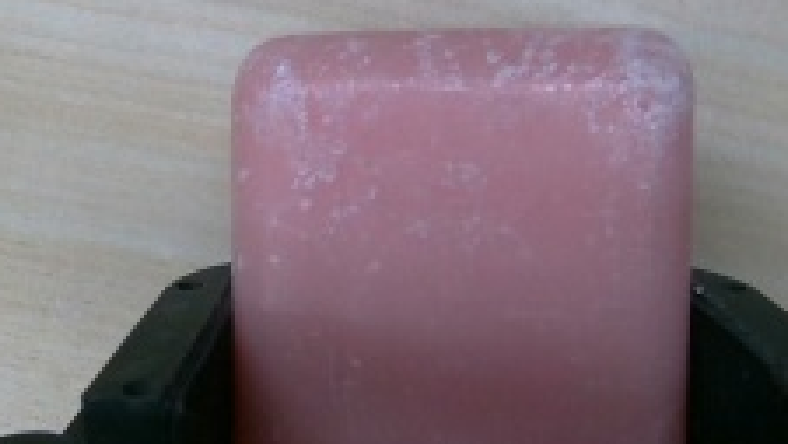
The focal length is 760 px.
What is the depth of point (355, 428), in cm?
8.3
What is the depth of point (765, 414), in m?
0.073
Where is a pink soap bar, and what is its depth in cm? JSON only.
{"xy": [464, 159], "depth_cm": 7.9}
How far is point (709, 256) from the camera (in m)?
0.110
